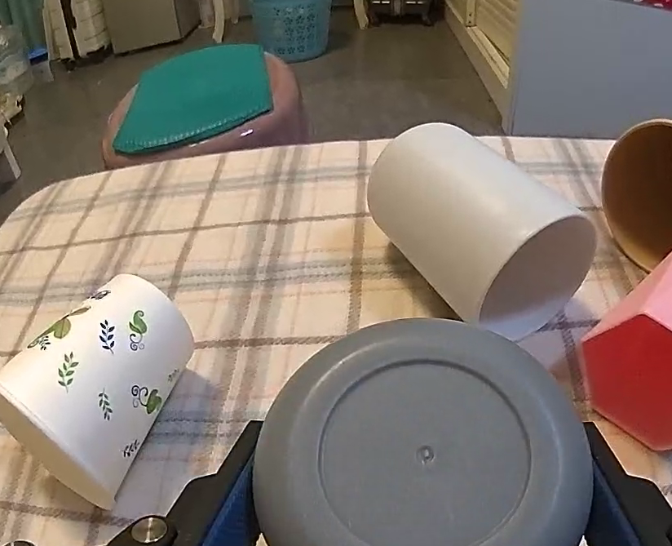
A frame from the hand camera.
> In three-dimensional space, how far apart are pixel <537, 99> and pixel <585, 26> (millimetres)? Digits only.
255
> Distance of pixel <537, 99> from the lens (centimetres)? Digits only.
125.3
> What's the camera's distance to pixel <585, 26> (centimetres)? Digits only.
108.1
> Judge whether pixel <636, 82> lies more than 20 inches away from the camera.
yep
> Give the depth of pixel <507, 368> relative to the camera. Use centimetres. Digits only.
9.2
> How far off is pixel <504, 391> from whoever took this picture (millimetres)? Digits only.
89
